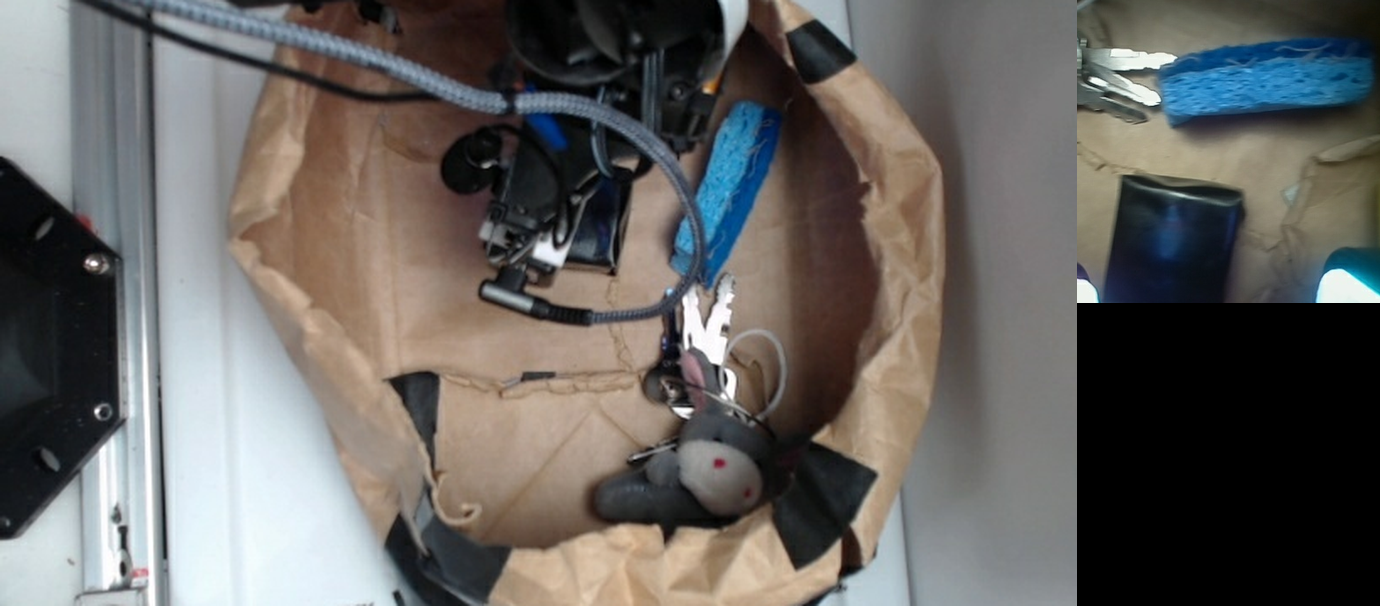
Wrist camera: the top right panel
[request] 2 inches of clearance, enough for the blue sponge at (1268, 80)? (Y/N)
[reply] Y
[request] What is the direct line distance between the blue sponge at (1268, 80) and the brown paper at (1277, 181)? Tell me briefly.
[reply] Straight line: 1.6 inches.
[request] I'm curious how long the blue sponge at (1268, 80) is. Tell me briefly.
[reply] It measures roughly 2.6 inches.
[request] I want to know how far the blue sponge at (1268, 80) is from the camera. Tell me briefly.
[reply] That's 3.5 inches.
